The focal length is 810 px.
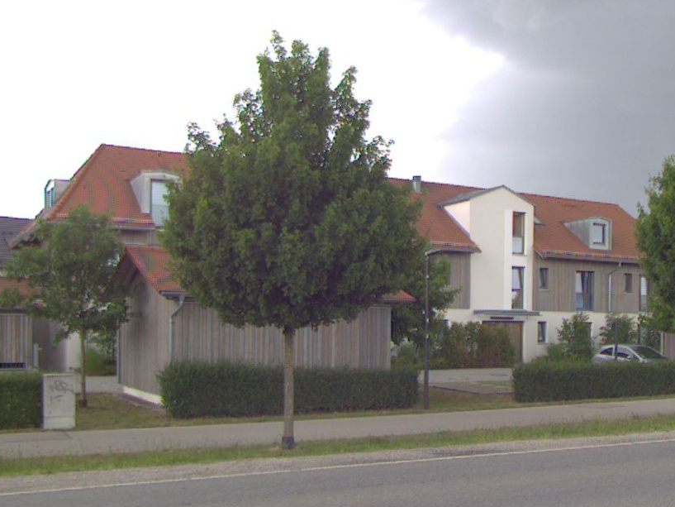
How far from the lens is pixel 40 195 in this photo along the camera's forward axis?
130ft

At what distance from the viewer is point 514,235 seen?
45.5 meters

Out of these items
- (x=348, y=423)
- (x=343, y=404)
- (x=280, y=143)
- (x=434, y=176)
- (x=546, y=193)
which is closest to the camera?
(x=280, y=143)

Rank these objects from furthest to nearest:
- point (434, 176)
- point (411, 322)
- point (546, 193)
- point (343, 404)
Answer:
point (546, 193)
point (434, 176)
point (411, 322)
point (343, 404)

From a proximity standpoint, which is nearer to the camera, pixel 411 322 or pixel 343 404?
pixel 343 404

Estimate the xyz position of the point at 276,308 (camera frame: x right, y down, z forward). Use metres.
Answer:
(-1.00, 0.87, 13.44)

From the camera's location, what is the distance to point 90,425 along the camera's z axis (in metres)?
16.6

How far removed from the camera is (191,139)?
13.8 metres

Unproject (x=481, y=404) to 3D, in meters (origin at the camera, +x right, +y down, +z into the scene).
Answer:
(3.81, 3.85, 21.15)

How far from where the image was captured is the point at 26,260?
2133 centimetres

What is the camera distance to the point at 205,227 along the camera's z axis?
42.0ft

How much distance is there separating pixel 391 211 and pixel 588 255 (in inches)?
1444

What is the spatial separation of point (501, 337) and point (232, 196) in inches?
1165

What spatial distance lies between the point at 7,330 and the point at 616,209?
126 ft

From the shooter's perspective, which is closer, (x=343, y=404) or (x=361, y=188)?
(x=361, y=188)

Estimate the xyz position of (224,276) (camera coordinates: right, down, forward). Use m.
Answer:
(-1.83, 0.37, 13.27)

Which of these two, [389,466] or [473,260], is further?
[473,260]

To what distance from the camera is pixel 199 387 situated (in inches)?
761

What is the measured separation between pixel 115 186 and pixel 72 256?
14947 millimetres

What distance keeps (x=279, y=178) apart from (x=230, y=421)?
6736mm

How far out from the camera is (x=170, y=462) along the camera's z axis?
993 cm

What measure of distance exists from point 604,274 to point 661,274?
95.0 ft

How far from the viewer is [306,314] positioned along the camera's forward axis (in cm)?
1369
